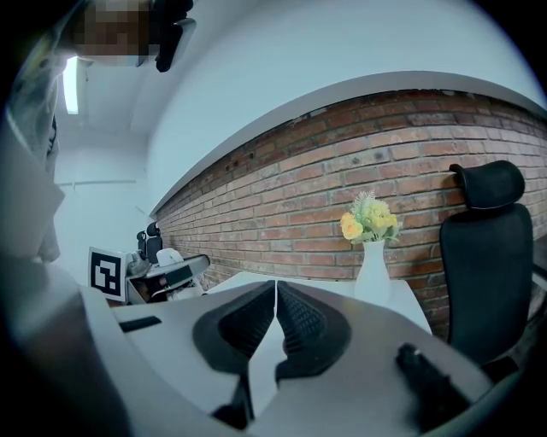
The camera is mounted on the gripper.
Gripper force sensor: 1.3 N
- Say the depth of the point at x=324, y=102.
- 14.3 inches
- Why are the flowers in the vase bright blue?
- They aren't blue; they're mostly yellow.
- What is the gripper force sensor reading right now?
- 1.3 N
- Give me the range from the camera to the point at x=199, y=140.
- 25.3 inches
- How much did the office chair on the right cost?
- Can't tell from a photo.
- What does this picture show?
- A fisheye view past a black gripper shows a white table, a vase of flowers, a black office chair and a brick wall.
- Find the depth of the brick wall at pixel x=299, y=197.
- 20.7 inches
